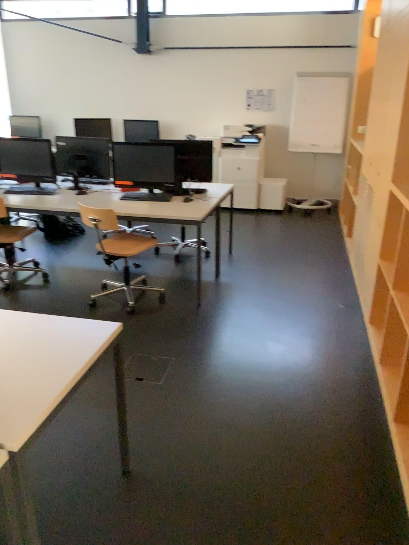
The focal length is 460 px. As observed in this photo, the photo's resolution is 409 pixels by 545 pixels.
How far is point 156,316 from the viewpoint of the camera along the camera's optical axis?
11.5ft

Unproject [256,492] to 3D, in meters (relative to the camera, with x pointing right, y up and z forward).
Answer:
(0.22, -0.93, 1.97)

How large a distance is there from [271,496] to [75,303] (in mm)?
2278

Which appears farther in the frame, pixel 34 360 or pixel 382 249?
pixel 382 249

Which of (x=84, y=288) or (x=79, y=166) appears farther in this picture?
(x=79, y=166)

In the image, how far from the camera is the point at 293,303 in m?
3.74

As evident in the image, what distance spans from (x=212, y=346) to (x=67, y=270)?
1.96 m

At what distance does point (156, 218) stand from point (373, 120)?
1939 mm

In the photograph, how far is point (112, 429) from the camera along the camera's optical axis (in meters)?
2.32

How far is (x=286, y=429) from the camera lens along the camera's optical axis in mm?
2343

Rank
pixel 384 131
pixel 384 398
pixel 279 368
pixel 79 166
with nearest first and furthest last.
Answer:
pixel 384 398, pixel 279 368, pixel 384 131, pixel 79 166

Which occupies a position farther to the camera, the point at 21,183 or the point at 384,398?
the point at 21,183

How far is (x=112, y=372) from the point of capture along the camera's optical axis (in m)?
2.81

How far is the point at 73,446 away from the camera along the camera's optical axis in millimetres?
2198

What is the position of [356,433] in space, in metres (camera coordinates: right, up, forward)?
(0.75, -0.80, 2.32)

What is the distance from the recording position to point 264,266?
4.49m

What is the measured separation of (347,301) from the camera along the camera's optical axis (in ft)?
12.4

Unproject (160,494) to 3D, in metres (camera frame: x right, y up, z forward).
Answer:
(-0.18, -0.93, 1.95)

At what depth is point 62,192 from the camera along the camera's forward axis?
3.97 meters

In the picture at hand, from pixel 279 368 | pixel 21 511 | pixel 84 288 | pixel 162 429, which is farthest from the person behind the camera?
pixel 84 288

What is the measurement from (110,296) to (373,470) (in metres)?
2.25

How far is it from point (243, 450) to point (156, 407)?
1.79 feet

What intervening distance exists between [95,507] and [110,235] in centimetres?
218
